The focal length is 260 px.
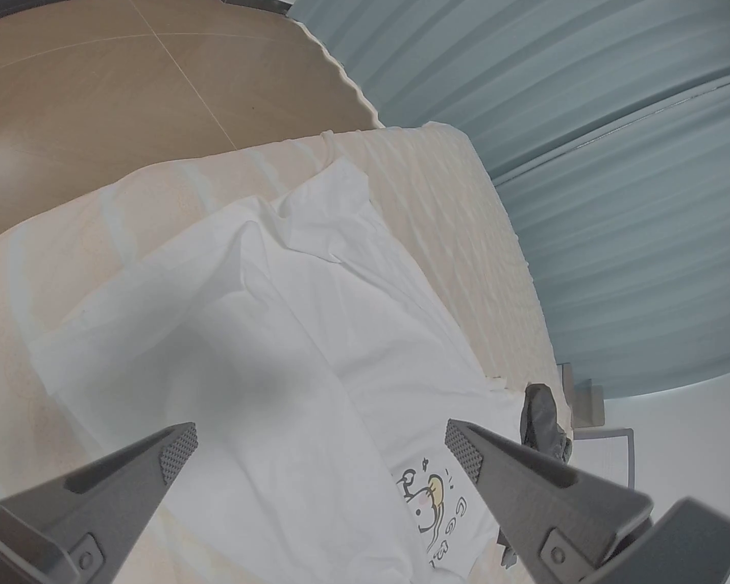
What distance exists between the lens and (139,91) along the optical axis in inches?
19.17

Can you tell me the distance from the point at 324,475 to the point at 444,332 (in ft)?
0.88

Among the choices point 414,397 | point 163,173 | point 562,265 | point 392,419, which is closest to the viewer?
point 163,173

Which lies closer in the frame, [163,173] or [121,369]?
[121,369]

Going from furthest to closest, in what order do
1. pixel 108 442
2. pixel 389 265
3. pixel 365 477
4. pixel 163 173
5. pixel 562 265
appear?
pixel 562 265 > pixel 389 265 > pixel 365 477 > pixel 163 173 > pixel 108 442

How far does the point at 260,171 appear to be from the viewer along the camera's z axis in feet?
0.78

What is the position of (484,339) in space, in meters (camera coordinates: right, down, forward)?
(0.244, 0.094, 0.519)

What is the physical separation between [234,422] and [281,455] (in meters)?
0.04

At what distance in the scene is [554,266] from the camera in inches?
52.13

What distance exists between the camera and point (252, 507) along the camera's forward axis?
12.8 cm

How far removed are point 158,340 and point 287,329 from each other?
0.09 m

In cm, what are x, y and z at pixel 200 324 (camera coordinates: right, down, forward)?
(-10.4, 2.1, 14.8)

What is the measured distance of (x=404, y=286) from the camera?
0.35 m

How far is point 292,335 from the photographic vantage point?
0.646 feet

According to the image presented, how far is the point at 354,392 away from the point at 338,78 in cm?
171.6

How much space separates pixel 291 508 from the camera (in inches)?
5.77

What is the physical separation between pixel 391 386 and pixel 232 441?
0.18 meters

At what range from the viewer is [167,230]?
0.15 m

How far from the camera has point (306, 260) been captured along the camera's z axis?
23.7cm

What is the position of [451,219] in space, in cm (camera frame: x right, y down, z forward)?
(18.5, -15.2, 55.1)

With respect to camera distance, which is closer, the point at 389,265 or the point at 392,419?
the point at 392,419

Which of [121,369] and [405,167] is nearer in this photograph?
[121,369]

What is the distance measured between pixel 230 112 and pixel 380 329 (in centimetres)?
90.4
